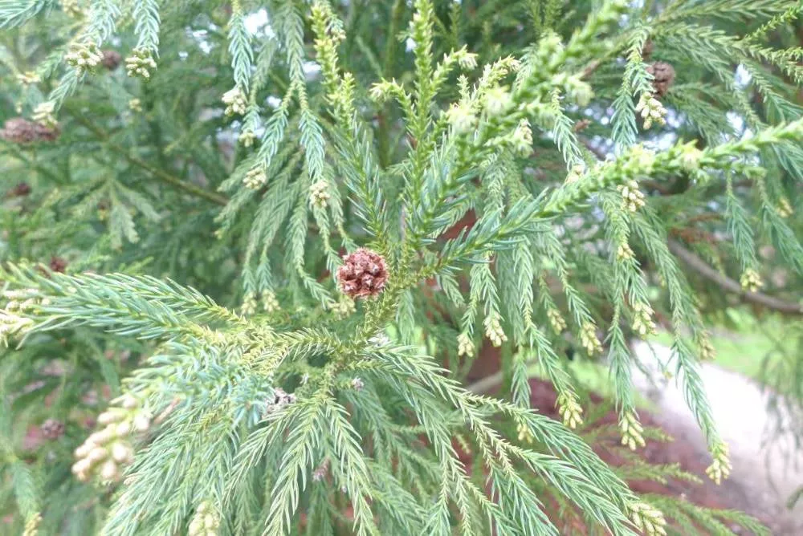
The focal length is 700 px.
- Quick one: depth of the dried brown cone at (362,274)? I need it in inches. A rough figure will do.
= 10
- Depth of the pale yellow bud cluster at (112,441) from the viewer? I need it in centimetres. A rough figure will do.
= 19
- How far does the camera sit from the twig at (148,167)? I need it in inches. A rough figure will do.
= 20
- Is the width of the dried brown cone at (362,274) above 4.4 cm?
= No.
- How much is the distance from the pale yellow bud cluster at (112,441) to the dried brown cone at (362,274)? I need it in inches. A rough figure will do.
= 4
